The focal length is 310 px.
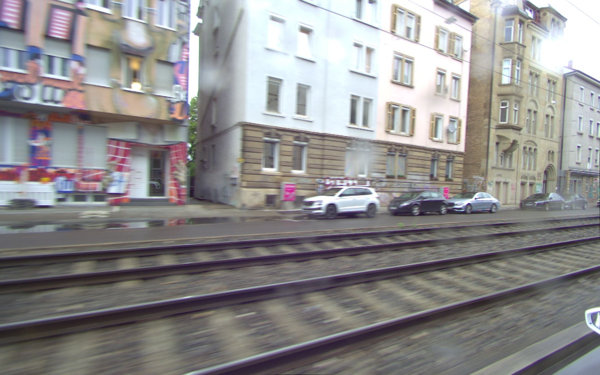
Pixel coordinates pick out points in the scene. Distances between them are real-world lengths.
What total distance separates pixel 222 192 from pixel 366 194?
352 inches

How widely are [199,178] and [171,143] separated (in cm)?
932

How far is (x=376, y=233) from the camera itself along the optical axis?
9.08 metres

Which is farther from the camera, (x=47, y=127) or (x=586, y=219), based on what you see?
(x=586, y=219)

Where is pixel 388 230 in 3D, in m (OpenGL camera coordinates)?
(2.67, -1.22, -9.47)

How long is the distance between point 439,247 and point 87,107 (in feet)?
50.5

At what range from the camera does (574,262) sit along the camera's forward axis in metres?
6.65

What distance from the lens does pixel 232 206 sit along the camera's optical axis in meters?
17.1

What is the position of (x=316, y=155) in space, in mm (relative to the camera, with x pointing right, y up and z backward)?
(841, 2025, -18774)

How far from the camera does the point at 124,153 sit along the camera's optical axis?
15.6 metres

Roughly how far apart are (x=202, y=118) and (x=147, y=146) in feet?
30.1

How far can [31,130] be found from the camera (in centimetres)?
1374

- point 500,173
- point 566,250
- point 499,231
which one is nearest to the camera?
point 566,250

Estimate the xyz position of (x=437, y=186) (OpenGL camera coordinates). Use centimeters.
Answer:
(1091, 27, -2472)

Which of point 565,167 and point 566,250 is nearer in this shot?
point 566,250

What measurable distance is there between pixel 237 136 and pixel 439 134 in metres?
16.4

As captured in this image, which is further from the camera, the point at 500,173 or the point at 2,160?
the point at 500,173

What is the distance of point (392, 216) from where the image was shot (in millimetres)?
15158

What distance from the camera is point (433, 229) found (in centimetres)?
1039

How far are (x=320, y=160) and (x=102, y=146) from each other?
11.6 meters

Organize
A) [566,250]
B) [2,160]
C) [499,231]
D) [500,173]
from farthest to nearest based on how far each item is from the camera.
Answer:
[500,173] → [2,160] → [499,231] → [566,250]

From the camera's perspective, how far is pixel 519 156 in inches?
1244

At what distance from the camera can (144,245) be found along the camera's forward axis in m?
6.77
